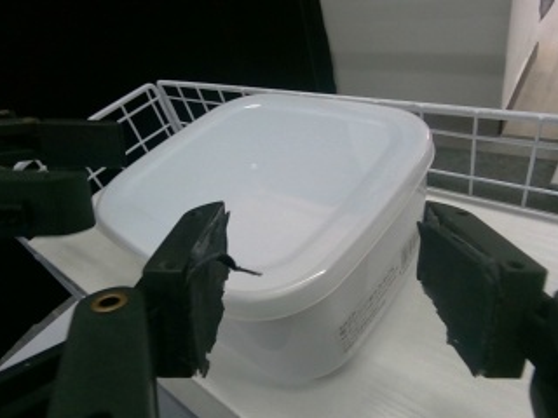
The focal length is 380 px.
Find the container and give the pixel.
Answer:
(281, 190)

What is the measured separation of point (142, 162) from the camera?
0.618ft

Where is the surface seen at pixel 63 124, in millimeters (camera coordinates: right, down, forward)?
(-103, -40, 184)

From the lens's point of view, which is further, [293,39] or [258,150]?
[293,39]

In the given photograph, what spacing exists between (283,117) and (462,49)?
1.538 metres

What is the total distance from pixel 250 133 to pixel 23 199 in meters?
0.099

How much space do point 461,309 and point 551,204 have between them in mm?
1392

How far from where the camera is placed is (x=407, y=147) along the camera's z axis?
0.145 m

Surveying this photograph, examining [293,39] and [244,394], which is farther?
[293,39]

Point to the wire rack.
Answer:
[534, 138]

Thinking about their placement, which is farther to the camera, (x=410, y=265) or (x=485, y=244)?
(x=410, y=265)

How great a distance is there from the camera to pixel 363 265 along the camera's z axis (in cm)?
12.5

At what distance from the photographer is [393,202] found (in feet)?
0.419

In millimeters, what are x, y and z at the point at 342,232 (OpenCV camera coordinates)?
(20, 7, 118)

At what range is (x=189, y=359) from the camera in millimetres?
75

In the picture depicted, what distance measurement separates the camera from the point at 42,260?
275 mm

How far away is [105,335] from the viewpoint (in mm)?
67

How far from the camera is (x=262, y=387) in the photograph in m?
0.151

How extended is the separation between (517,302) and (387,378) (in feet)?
0.299
